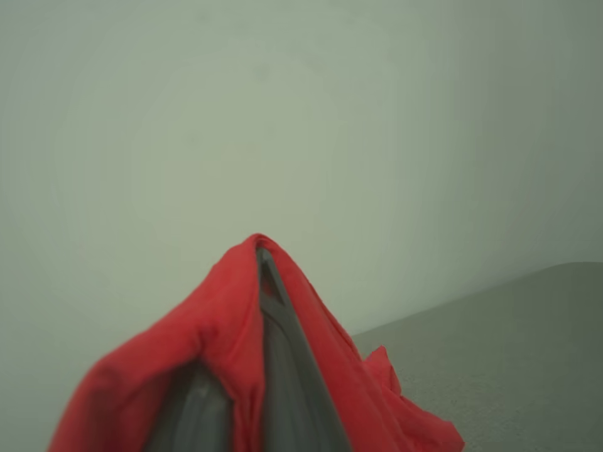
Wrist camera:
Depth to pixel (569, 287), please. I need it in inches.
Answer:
27.0 inches
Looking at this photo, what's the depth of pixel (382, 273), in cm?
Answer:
75.2 centimeters
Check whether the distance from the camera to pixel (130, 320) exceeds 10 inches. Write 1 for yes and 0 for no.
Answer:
1
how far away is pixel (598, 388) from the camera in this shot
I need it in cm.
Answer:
41.7 centimeters
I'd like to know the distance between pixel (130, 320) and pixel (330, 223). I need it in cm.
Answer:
45.7 centimeters
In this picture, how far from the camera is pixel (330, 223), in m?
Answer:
0.690 meters
